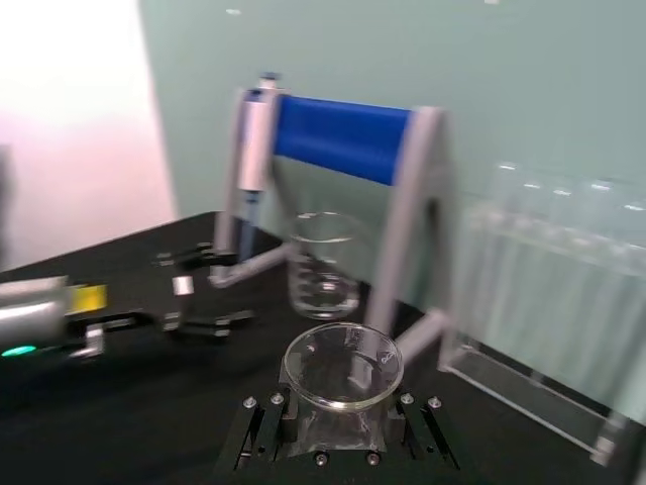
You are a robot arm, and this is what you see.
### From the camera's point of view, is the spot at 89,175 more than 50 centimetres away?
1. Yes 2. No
1

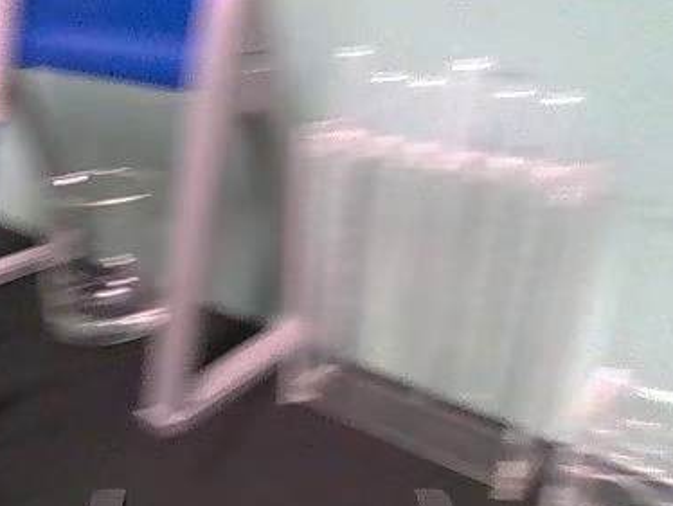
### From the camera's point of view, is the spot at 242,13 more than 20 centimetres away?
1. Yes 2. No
1

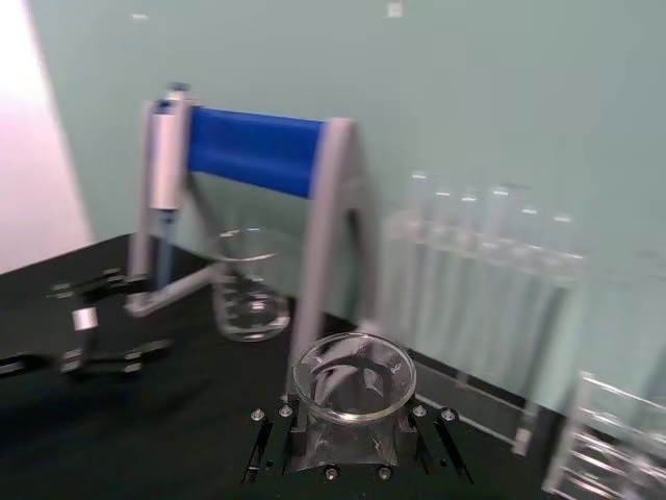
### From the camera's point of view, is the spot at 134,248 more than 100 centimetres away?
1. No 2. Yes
1

